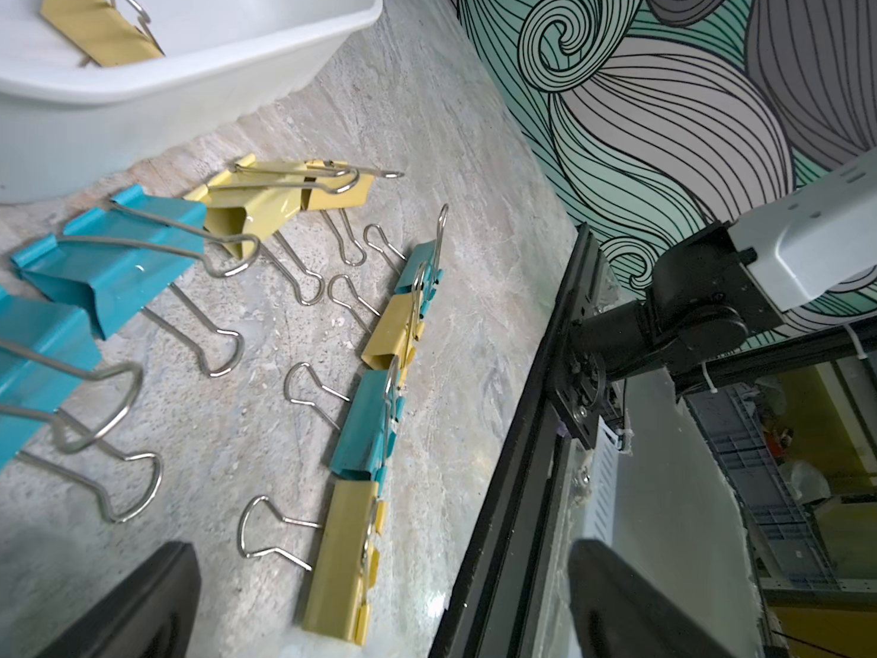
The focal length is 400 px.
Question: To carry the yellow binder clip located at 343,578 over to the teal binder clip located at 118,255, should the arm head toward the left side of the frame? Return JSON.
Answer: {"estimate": "yes"}

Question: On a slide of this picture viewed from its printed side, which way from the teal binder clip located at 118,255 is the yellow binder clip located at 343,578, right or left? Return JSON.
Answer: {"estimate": "right"}

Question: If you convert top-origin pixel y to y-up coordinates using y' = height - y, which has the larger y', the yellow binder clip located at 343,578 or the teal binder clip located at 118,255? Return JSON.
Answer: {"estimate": "the teal binder clip"}

